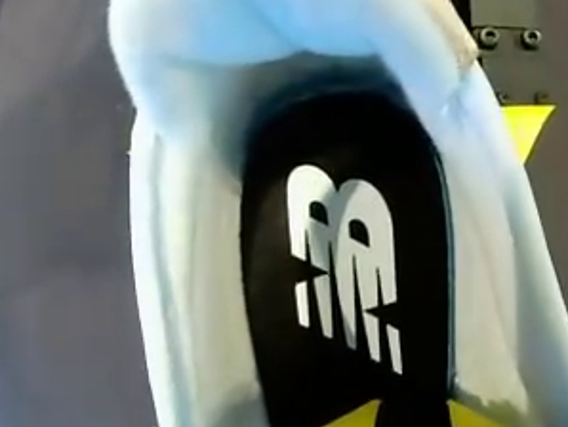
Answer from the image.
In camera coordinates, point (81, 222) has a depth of 20 centimeters.
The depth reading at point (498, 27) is 8 centimeters.
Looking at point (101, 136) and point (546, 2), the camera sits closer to point (546, 2).
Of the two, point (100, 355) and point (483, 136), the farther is point (100, 355).
